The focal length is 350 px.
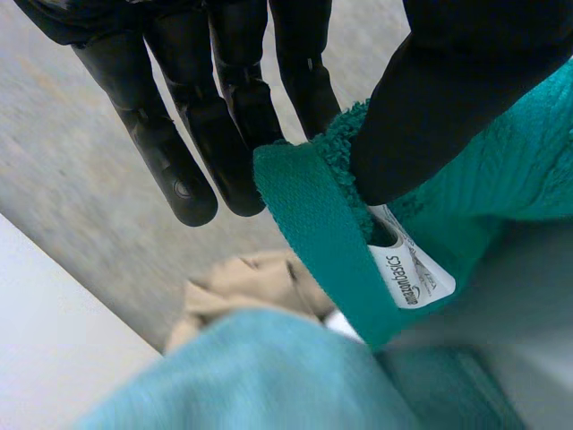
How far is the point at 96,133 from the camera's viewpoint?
612mm

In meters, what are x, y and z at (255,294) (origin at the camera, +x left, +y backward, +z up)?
(0.038, -0.415, -0.090)

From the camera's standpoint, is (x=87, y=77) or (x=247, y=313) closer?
(x=247, y=313)

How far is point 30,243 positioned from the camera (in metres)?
0.60

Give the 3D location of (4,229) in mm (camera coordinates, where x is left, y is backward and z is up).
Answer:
(471, -578, -20)

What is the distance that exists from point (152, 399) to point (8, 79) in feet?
2.13

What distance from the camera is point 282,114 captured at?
631 millimetres

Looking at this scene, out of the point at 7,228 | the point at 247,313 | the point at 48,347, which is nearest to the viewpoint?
the point at 247,313

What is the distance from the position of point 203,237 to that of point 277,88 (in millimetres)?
300

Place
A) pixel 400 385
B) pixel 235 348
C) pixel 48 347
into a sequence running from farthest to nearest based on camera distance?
pixel 48 347 > pixel 235 348 > pixel 400 385

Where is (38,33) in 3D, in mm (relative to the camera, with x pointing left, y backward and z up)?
(423, -591, 313)

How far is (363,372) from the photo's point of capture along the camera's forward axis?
269 mm

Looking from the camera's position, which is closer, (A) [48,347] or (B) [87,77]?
(A) [48,347]

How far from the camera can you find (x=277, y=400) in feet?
0.71

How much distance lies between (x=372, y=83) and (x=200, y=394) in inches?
23.10

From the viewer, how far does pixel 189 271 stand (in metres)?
0.64

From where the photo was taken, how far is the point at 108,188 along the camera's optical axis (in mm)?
621

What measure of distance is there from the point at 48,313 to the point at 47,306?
0.02 m

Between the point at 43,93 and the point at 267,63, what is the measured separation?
0.39 metres

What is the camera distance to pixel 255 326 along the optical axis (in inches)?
13.60

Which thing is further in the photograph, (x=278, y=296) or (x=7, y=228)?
(x=7, y=228)

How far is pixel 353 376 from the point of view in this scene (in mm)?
266

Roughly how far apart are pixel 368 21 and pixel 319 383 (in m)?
0.61
